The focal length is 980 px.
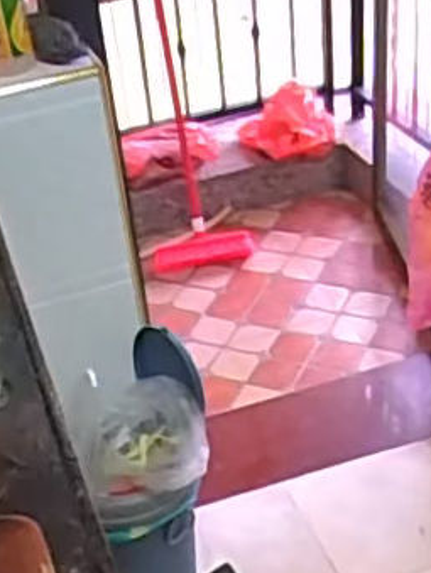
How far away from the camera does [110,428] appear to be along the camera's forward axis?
154.3 cm

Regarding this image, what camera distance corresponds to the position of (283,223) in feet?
9.224

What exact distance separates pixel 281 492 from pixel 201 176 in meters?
1.307

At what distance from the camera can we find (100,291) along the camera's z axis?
151.8 cm

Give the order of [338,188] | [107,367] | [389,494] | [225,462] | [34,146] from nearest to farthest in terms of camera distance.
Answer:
[34,146]
[107,367]
[389,494]
[225,462]
[338,188]

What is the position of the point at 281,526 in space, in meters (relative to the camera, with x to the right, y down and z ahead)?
(0.120, 0.437, 1.765)

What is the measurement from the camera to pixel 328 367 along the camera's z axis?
7.209 feet

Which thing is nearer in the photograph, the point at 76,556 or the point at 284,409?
the point at 76,556

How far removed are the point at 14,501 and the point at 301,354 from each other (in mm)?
1555

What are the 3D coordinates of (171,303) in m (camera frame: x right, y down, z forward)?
(-0.111, 0.044, 2.475)

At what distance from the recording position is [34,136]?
1409 millimetres

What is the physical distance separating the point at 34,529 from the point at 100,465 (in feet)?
2.701

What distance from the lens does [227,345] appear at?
7.597 ft

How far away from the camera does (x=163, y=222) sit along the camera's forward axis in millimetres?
2805

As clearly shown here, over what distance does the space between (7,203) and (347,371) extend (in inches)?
39.70

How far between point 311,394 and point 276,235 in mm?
736

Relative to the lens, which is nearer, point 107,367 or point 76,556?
point 76,556

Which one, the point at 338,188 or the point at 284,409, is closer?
the point at 284,409

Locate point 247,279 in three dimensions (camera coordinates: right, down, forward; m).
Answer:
(0.083, -0.016, 2.571)

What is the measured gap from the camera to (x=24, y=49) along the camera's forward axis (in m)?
1.399

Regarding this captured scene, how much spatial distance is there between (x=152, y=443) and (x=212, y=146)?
5.091 feet

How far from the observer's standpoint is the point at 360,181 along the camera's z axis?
9.478 ft

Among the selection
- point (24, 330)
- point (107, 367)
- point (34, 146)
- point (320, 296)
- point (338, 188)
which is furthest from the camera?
point (338, 188)
